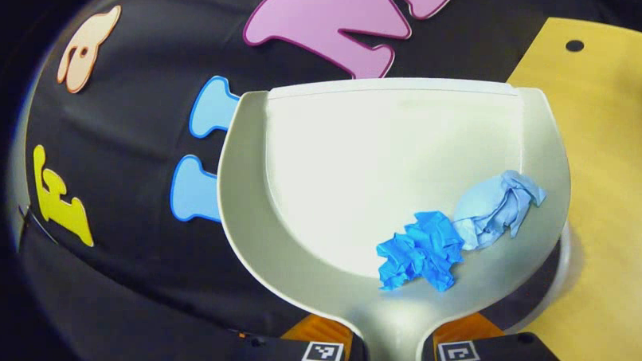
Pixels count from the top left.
the surface at 530,164 to the dustpan at 390,172 straight line: 81mm
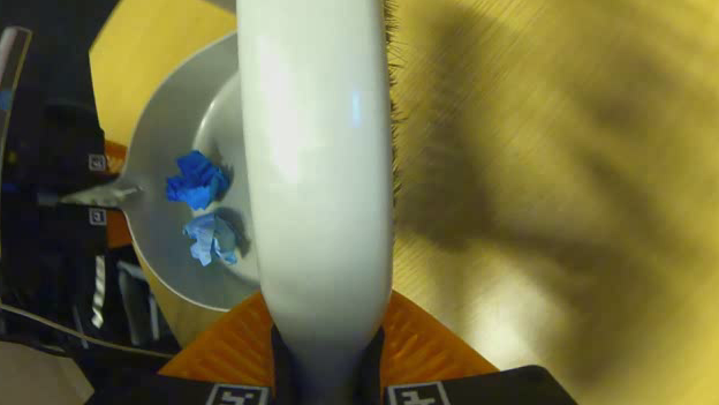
the surface at 340,98 to the surface at 340,147 straight line: 12mm
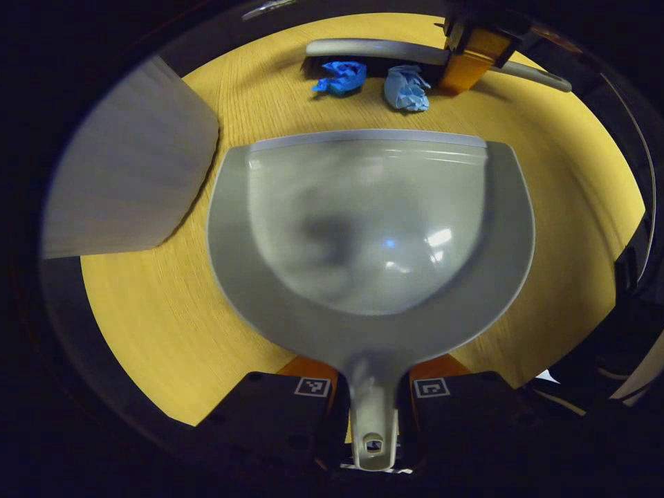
the surface at 489,378 to the dustpan at 373,235 straight line: 112mm
